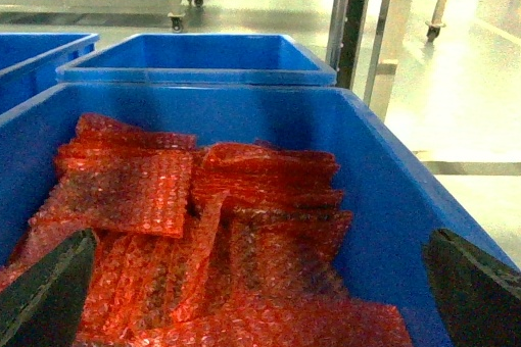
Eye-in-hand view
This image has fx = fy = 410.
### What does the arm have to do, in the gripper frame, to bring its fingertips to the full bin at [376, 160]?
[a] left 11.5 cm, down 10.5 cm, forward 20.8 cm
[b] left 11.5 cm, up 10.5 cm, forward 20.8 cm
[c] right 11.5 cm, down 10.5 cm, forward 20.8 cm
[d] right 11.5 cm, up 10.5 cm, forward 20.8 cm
c

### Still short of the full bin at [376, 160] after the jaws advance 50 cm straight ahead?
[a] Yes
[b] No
b

